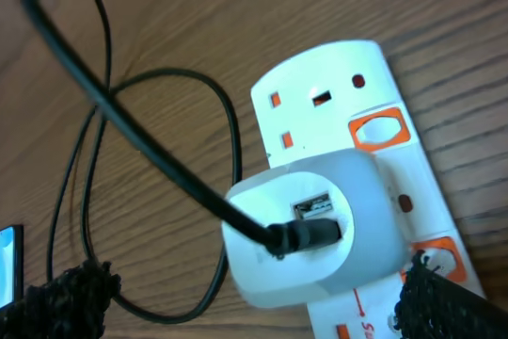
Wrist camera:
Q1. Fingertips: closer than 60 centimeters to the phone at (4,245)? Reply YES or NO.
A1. YES

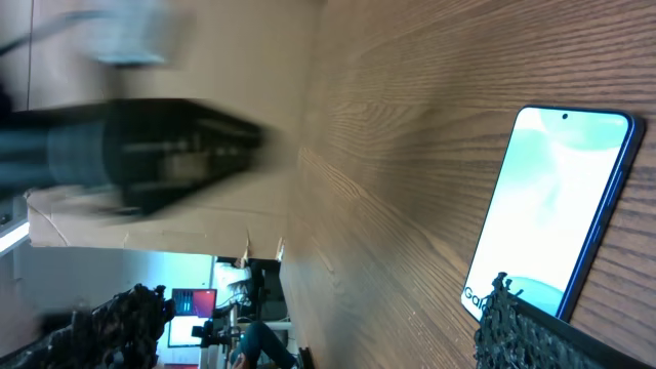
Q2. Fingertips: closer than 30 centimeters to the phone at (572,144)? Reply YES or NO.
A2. YES

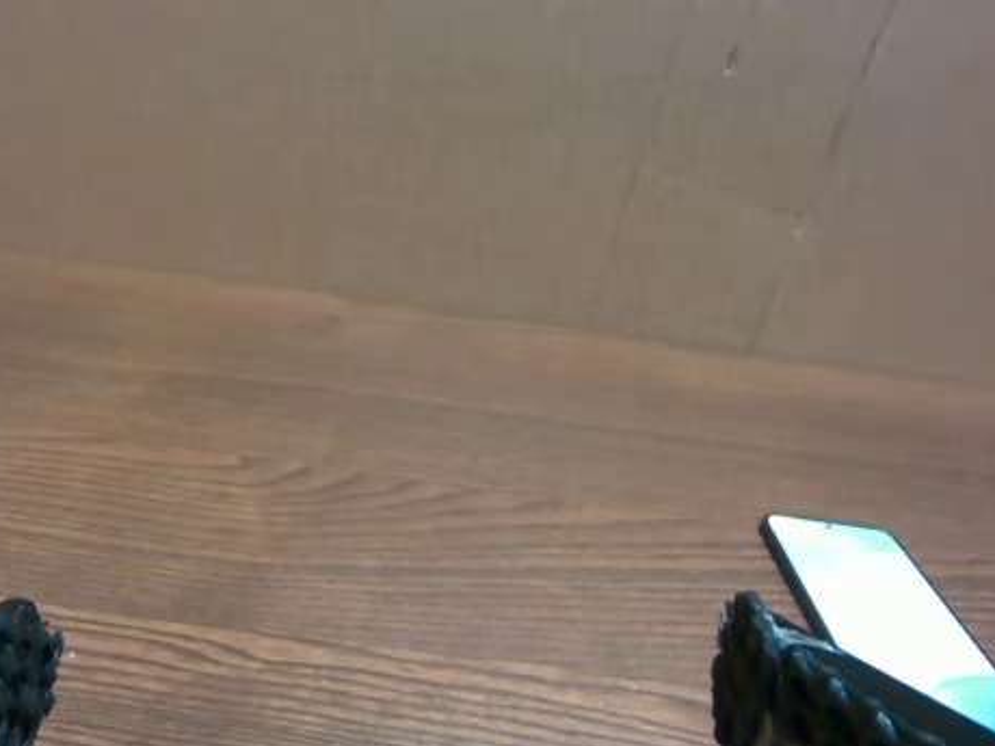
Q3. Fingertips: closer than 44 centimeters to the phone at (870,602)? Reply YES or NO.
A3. YES

